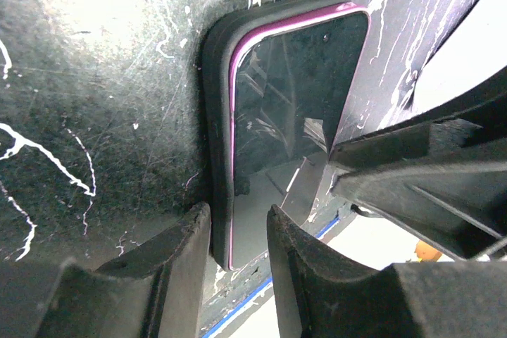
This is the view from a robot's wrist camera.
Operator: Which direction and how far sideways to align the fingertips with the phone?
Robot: The arm's lateral step to align the jaws with the phone is 1.6 cm right.
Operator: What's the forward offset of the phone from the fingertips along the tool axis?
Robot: In the gripper's forward direction, the gap from the tips to the phone measures 1.6 cm.
